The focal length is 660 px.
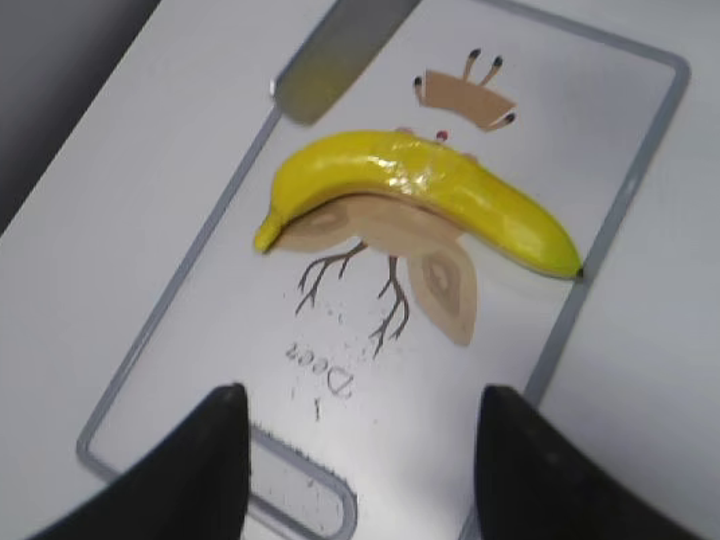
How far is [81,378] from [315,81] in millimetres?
240

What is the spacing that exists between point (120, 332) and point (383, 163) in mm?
200

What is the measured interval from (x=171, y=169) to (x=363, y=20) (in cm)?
15.9

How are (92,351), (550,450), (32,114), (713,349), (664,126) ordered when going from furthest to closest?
(32,114)
(92,351)
(664,126)
(713,349)
(550,450)

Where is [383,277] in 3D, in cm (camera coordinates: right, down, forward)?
(1.4, 0.4, 38.3)

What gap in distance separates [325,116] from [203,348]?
16.3cm

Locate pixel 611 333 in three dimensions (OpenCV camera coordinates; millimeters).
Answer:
(134, 34, 356)

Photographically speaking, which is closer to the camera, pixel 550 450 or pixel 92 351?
pixel 550 450

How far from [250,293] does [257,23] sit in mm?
186

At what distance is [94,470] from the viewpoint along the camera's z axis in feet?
1.32

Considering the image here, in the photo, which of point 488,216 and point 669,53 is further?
point 669,53

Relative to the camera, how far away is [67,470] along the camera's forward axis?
406 millimetres

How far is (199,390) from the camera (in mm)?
394

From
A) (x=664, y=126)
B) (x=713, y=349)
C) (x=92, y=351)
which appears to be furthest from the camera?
(x=92, y=351)

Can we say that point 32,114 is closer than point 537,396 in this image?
No

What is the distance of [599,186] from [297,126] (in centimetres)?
18.5

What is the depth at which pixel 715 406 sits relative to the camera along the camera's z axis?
339 mm

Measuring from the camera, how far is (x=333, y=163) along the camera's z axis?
37.1 centimetres

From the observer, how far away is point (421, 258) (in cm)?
38.0

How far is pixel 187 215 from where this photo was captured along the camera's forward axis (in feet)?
1.39

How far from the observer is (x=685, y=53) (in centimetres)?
37.7

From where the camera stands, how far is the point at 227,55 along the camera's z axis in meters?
0.44

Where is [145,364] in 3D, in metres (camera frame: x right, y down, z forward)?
(-0.132, 0.058, 0.405)
